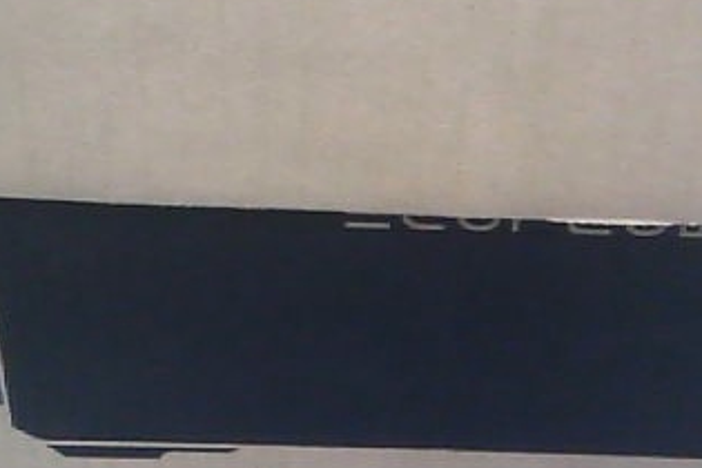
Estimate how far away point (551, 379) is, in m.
0.262
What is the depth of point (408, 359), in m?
0.260
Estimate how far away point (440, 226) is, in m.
0.242
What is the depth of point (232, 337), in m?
0.257
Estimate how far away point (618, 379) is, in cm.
26.2
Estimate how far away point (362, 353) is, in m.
0.259
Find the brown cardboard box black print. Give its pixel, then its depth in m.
(212, 212), 0.240 m
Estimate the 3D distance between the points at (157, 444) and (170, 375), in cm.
2.3
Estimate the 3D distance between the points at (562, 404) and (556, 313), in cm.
2.7
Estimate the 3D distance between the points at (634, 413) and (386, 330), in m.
0.065
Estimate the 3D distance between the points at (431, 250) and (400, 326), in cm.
2.1
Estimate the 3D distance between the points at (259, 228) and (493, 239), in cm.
5.2
